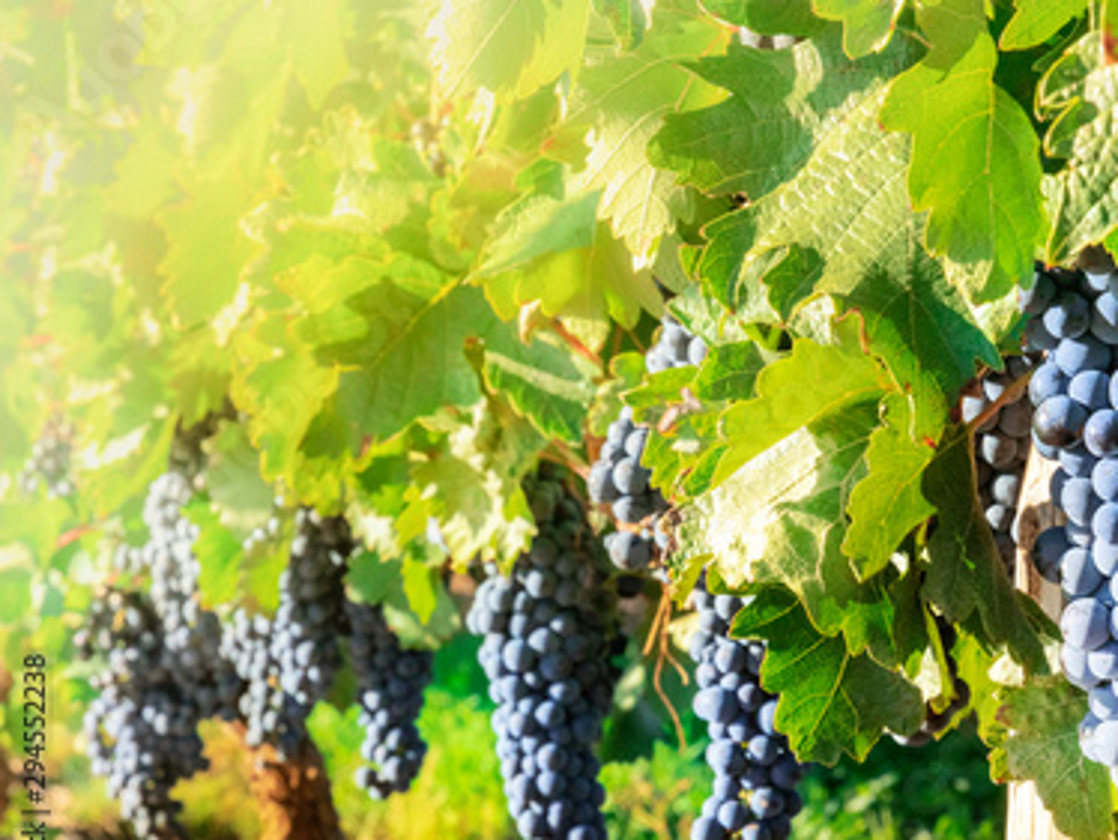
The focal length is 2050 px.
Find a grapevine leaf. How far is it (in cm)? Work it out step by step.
Location: (823, 207)
Endpoints: (739, 300), (913, 49)
Span in the image = sqrt((913 - 739)^2 + (300 - 49)^2) = 305 px
Physical span ≈ 9.8 cm
Distance from the camera = focal length * physical span / span in the image = 2050 * 9.8 / 305 = 65.9 cm
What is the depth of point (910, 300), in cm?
64.3
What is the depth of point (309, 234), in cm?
94.4
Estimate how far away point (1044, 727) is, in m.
0.710
